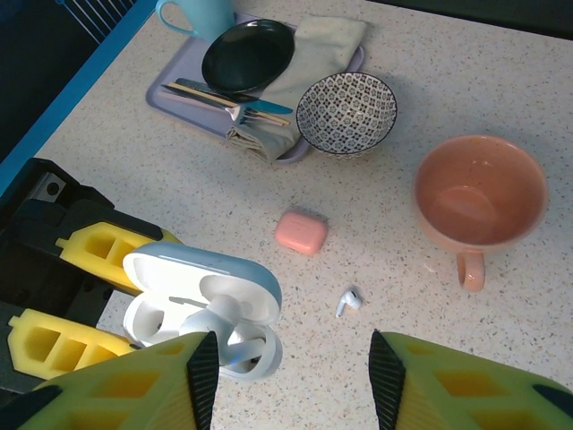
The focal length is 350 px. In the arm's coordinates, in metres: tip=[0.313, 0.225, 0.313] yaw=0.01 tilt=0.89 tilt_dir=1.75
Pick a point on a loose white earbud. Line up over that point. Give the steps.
Loose white earbud: at (348, 300)
Where the gripper would land: (355, 366)
Offset right in the picture: about -0.001 m
Offset up in the picture: about 0.067 m
Picture right, in the arm's axes = (cos(yaw), sin(yaw)) = (cos(0.01), sin(0.01)) = (1.000, 0.010)
Picture up, in the arm's axes = (-sin(yaw), cos(yaw)) = (-0.010, 1.000)
Move = offset right * picture right + offset up * picture up = -0.001 * (1.000, 0.010) + 0.067 * (-0.010, 1.000) = (-0.002, 0.067) m
Goal = tip + move = (0.313, 0.225) + (-0.002, 0.067) = (0.311, 0.292) m
Distance to move = sqrt((-0.002)^2 + 0.067^2) = 0.067 m
Already lined up (within 0.02 m)? 0.067 >= 0.02, so no
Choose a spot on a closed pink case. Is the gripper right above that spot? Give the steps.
Closed pink case: at (301, 231)
Where the gripper would land: (355, 366)
Offset right in the picture: about -0.049 m
Offset up in the picture: about 0.147 m
Picture right, in the arm's axes = (cos(yaw), sin(yaw)) = (cos(0.01), sin(0.01)) = (1.000, 0.010)
Picture up, in the arm's axes = (-sin(yaw), cos(yaw)) = (-0.010, 1.000)
Move = offset right * picture right + offset up * picture up = -0.049 * (1.000, 0.010) + 0.147 * (-0.010, 1.000) = (-0.050, 0.147) m
Goal = tip + move = (0.313, 0.225) + (-0.050, 0.147) = (0.263, 0.372) m
Distance to move = sqrt((-0.050)^2 + 0.147^2) = 0.155 m
Lined up (within 0.02 m)? 0.155 >= 0.02, so no
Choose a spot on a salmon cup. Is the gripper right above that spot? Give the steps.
Salmon cup: at (479, 193)
Where the gripper would land: (355, 366)
Offset right in the picture: about 0.154 m
Offset up in the picture: about 0.176 m
Picture right, in the arm's axes = (cos(yaw), sin(yaw)) = (cos(0.01), sin(0.01)) = (1.000, 0.010)
Picture up, in the arm's axes = (-sin(yaw), cos(yaw)) = (-0.010, 1.000)
Move = offset right * picture right + offset up * picture up = 0.154 * (1.000, 0.010) + 0.176 * (-0.010, 1.000) = (0.152, 0.178) m
Goal = tip + move = (0.313, 0.225) + (0.152, 0.178) = (0.465, 0.403) m
Distance to move = sqrt(0.152^2 + 0.178^2) = 0.234 m
Lined up (within 0.02 m)? 0.234 >= 0.02, so no
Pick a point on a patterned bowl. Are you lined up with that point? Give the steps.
Patterned bowl: at (346, 112)
Where the gripper would land: (355, 366)
Offset right in the picture: about 0.017 m, after correcting for the viewing angle (in raw pixels, the point is left of the landing spot)
Offset up in the picture: about 0.309 m
Picture right, in the arm's axes = (cos(yaw), sin(yaw)) = (cos(0.01), sin(0.01)) = (1.000, 0.010)
Picture up, in the arm's axes = (-sin(yaw), cos(yaw)) = (-0.010, 1.000)
Move = offset right * picture right + offset up * picture up = 0.017 * (1.000, 0.010) + 0.309 * (-0.010, 1.000) = (0.014, 0.309) m
Goal = tip + move = (0.313, 0.225) + (0.014, 0.309) = (0.327, 0.534) m
Distance to move = sqrt(0.014^2 + 0.309^2) = 0.309 m
Lined up (within 0.02 m)? 0.309 >= 0.02, so no
